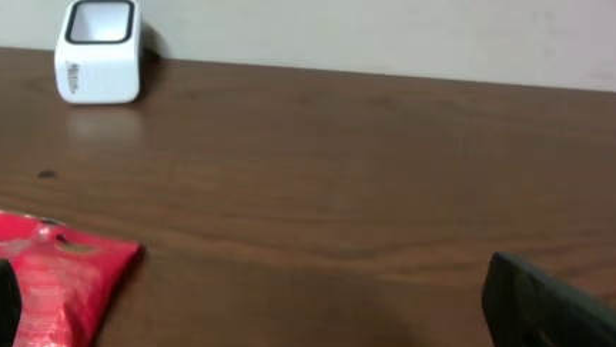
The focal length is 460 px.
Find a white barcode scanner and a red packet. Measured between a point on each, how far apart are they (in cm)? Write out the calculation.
White barcode scanner: at (97, 50), depth ≈ 47.9 cm
Red packet: at (69, 262), depth ≈ 27.1 cm
Gap in the image plane ≈ 16.7 cm
Depth gap = 47.9 - 27.1 = 20.8 cm
Distance = √(gap in the image plane² + depth gap²) = √(16.7² + 20.8²) = 26.7 cm
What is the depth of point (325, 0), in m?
0.560
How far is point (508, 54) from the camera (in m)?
0.566
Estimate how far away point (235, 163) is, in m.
0.417
